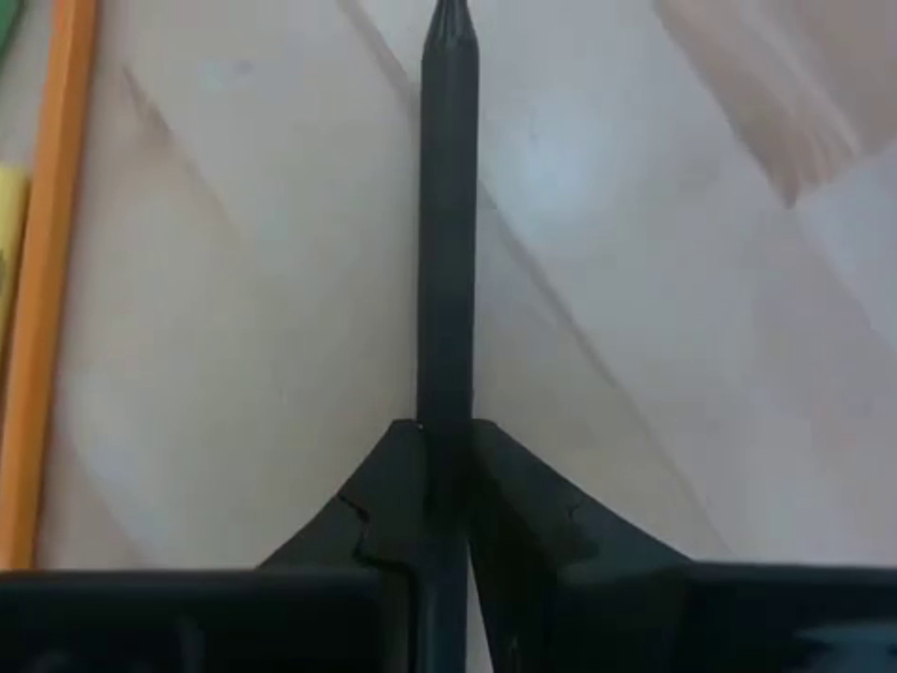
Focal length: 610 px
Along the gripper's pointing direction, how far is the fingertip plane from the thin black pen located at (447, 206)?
Approximately 0.4 inches
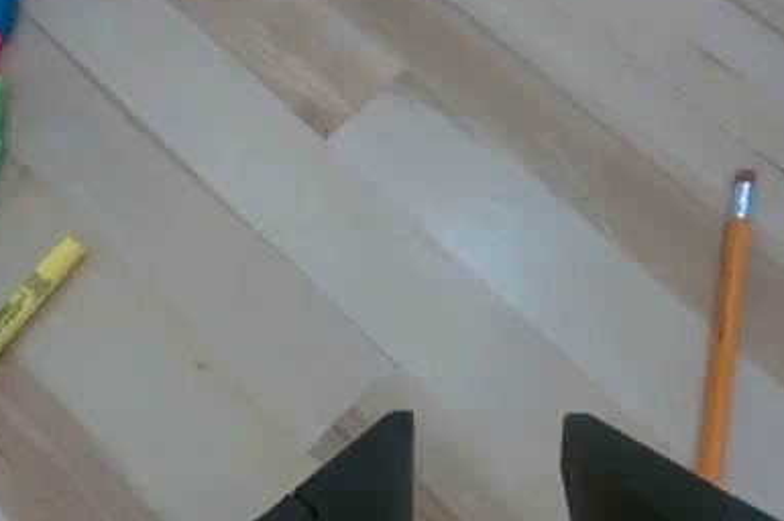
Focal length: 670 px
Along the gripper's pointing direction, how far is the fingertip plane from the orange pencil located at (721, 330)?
Approximately 5.0 inches
